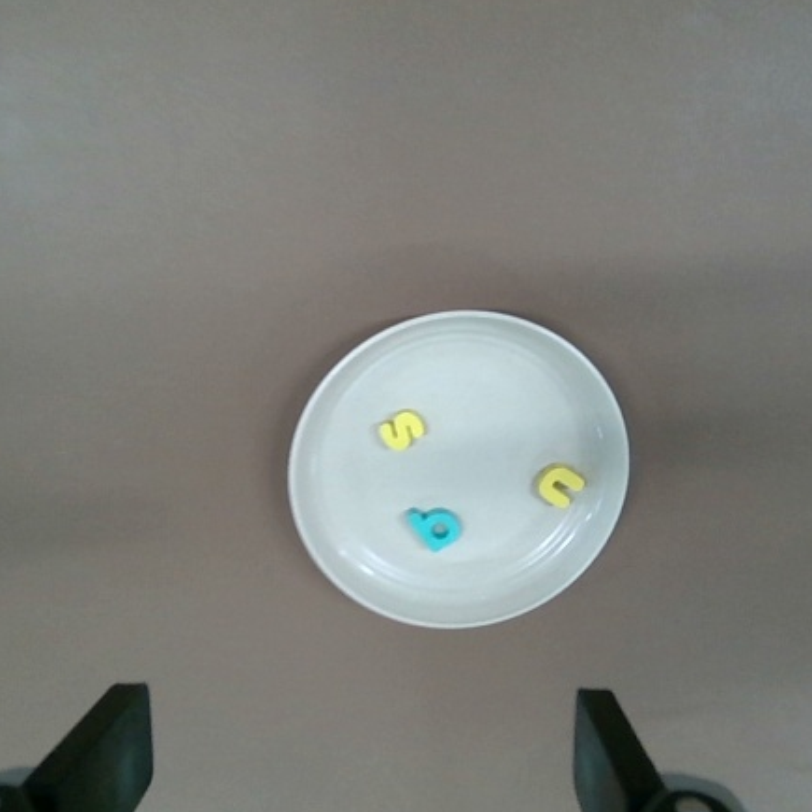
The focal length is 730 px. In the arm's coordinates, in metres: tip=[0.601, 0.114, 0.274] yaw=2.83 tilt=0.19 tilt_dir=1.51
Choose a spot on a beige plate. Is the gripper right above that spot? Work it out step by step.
Beige plate: pixel (469, 374)
Where the gripper would land: (370, 406)
Gap right in the picture ≈ 0.057 m
Gap up in the picture ≈ 0.017 m
Picture right, in the arm's axes = (cos(yaw), sin(yaw)) = (cos(2.83), sin(2.83)) = (-0.952, 0.307)
Picture up, in the arm's axes = (-sin(yaw), cos(yaw)) = (-0.307, -0.952)
Move = gap right · picture right + gap up · picture up = 0.057 · (-0.952, 0.307) + 0.017 · (-0.307, -0.952) = (-0.059, 0.001) m
Target = tip + move = (0.601, 0.114) + (-0.059, 0.001) = (0.542, 0.115) m
Length of the move = √((-0.059)² + 0.001²) = 0.059 m
Lined up (within 0.02 m)? 0.059 ≥ 0.02, so no
